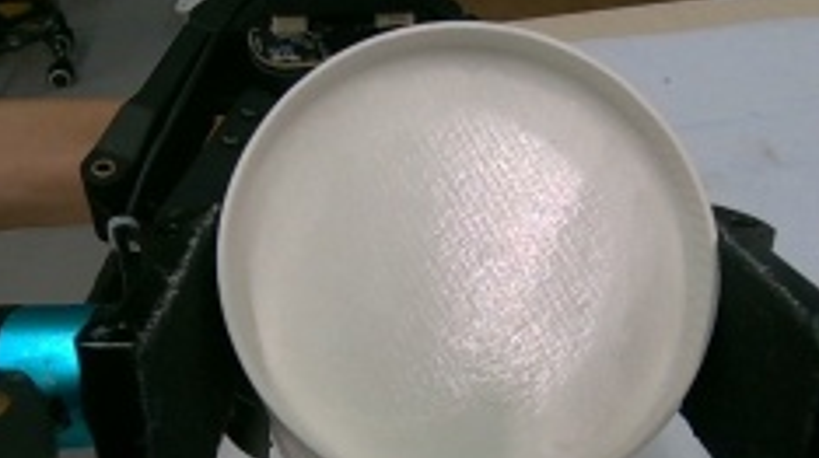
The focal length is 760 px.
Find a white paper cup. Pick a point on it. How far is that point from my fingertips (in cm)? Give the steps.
Where the fingertips would meet: at (447, 343), depth ≈ 11.2 cm
White paper cup: at (467, 267), depth ≈ 9.9 cm
Forward = object depth - fingertip depth = 9.9 - 11.2 = -1.3 cm
Right of the fingertips ≈ 0.1 cm
Down from the fingertips ≈ -1.1 cm
Straight-line distance = √(forward² + right² + down²) = √((-1.3)² + 0.1² + (-1.1)²) = 1.7 cm
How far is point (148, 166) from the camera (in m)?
0.168
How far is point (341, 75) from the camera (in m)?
0.101
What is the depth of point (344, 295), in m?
0.097
